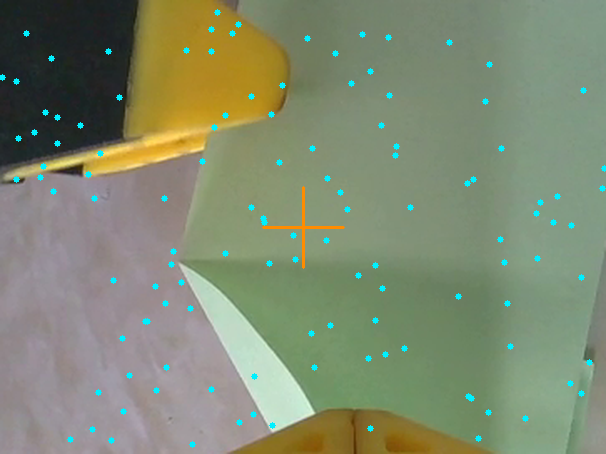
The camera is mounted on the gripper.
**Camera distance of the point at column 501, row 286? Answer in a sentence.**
It's 147 mm away.

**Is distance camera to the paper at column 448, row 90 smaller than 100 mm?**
nope

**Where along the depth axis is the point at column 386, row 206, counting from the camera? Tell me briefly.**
160 mm or so.

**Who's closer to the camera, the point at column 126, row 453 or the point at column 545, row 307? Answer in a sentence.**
I'd say the point at column 545, row 307.

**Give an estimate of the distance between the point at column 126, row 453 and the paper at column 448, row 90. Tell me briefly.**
roughly 179 mm

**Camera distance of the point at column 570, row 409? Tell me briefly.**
Close to 140 mm.

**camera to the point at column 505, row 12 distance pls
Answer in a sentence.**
The camera is 152 mm from the point at column 505, row 12.

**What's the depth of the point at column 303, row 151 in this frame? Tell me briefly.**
Estimated at 170 mm.

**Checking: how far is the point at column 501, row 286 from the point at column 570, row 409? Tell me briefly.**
~30 mm

